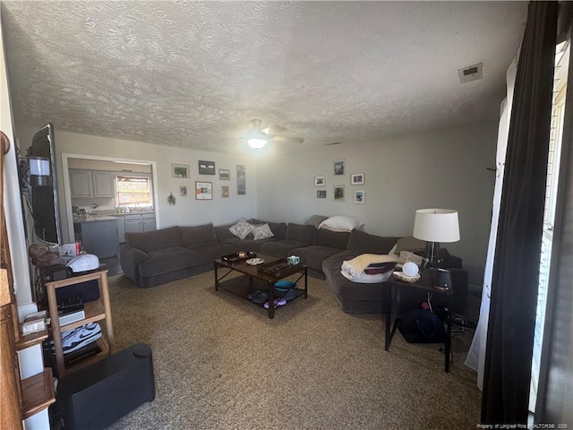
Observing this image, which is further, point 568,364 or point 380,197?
point 380,197

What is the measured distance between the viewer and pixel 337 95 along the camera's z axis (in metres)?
2.24

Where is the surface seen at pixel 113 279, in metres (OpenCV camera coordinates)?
(-2.83, 1.05, 3.84)

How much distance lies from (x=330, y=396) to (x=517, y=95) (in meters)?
2.08

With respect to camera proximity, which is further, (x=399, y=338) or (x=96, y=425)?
(x=399, y=338)

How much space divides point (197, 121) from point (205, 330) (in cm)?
250

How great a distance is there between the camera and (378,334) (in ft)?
7.63

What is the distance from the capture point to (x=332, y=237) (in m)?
4.32

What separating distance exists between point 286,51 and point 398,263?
90.8 inches

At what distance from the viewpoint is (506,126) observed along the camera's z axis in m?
1.60

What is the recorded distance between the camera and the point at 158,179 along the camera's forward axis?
454 cm

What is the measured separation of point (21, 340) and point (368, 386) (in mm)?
2048

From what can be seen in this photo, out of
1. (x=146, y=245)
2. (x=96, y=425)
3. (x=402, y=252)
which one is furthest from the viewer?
(x=146, y=245)

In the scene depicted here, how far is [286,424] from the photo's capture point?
1452 millimetres

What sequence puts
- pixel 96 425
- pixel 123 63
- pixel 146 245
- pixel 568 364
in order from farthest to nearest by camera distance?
pixel 146 245 → pixel 123 63 → pixel 96 425 → pixel 568 364

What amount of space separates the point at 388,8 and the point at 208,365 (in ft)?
8.73

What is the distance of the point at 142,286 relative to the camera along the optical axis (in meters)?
3.47

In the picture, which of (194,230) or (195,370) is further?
(194,230)

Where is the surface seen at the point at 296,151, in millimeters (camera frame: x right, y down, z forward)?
(229, -1402, 5215)

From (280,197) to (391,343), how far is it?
405 cm

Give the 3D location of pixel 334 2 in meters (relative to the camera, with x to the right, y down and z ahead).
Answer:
(0.23, -1.03, 1.14)

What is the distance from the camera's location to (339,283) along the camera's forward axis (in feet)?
9.02

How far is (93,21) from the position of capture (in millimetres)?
1261
